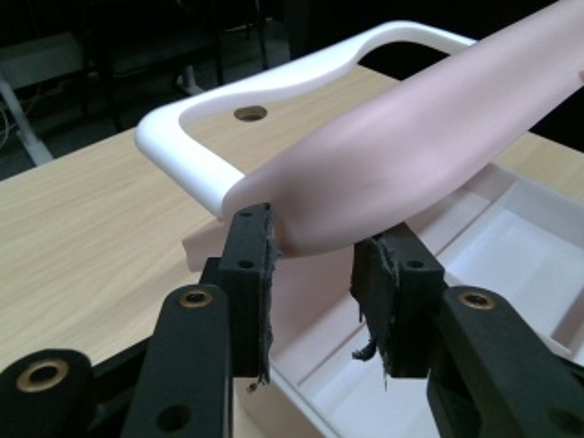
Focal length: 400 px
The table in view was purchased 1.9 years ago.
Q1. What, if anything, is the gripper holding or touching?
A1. A smooth, pale pink object

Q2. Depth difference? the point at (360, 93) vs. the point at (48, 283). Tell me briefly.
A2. Estimated 27cm.

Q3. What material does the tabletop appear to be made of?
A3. Light-coloured wood or wood laminate

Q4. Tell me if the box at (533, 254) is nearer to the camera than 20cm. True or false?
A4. false

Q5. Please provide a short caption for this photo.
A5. Robot gripper at work above a table

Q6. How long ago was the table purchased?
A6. 1.9 years ago

